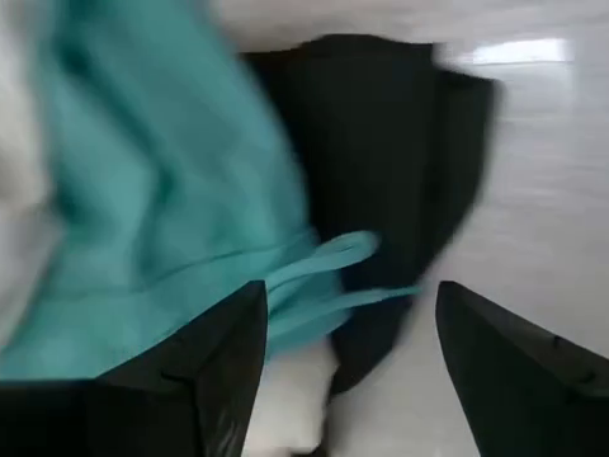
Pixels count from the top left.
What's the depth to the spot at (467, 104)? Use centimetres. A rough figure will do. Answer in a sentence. From where the picture was taken, the spot at (467, 104) is about 18 centimetres away.
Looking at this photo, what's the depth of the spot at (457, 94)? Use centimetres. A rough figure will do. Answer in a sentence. The camera sees the spot at (457, 94) at a depth of 18 centimetres.
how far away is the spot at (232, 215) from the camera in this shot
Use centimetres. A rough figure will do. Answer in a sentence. Relative to the camera, the spot at (232, 215) sits at a depth of 17 centimetres.
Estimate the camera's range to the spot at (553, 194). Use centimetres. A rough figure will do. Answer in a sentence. From where the picture was taken, the spot at (553, 194) is about 17 centimetres away.
